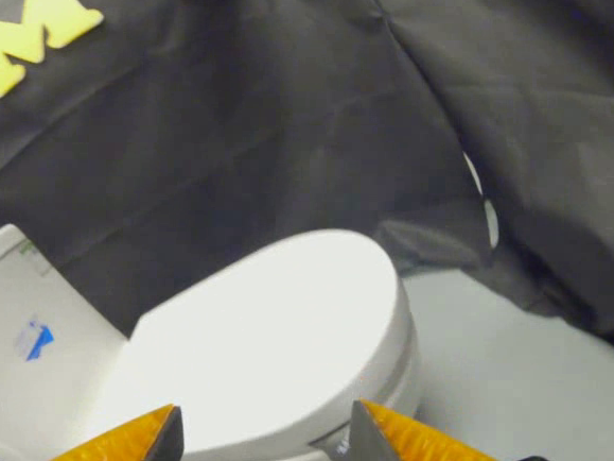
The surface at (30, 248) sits 47 cm from the camera.
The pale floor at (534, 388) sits 51 cm from the camera.
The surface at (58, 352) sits 40 cm from the camera.
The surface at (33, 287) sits 43 cm from the camera.
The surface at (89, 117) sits 76 cm from the camera.
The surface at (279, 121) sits 96 cm from the camera.
